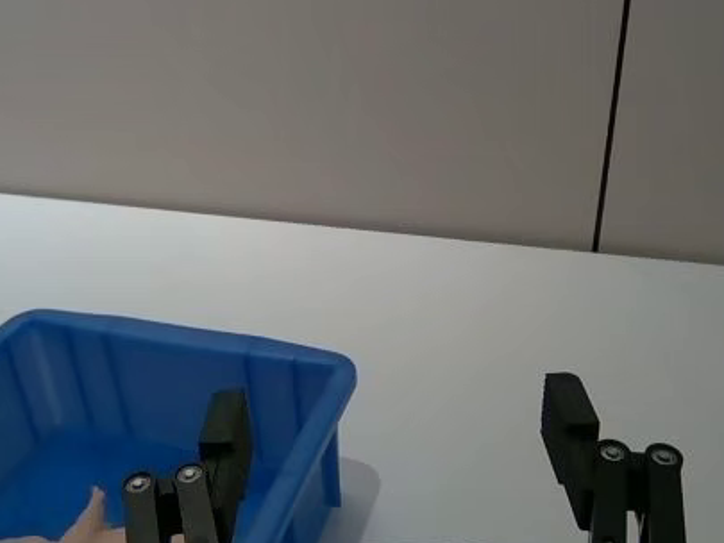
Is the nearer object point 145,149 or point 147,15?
point 147,15

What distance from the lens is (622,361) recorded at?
0.426 metres

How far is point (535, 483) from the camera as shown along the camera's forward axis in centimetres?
34.9

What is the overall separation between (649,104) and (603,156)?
0.161ft

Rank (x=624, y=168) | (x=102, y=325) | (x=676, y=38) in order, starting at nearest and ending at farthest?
(x=102, y=325)
(x=676, y=38)
(x=624, y=168)

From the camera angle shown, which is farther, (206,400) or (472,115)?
(472,115)

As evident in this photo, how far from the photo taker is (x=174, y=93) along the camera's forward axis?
574 mm

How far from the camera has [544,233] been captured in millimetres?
551

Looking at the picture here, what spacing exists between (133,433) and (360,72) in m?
0.304

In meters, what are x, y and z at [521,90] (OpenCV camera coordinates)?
(0.115, -0.132, 0.500)

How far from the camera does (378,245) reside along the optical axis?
554mm

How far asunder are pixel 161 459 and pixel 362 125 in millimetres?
297

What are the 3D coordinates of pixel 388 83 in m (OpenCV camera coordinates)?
(0.020, -0.143, 0.523)

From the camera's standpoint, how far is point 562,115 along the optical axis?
19.73 inches

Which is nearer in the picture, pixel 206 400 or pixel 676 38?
pixel 206 400

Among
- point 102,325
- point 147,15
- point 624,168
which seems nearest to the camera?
point 102,325

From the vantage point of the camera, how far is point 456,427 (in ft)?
1.258

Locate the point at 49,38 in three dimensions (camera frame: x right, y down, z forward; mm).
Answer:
(-261, -195, 577)

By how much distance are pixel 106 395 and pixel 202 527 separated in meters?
0.242

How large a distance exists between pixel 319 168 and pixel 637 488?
0.453m

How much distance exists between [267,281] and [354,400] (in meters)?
0.146

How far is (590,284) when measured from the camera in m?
0.497

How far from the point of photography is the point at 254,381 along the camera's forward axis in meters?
0.333
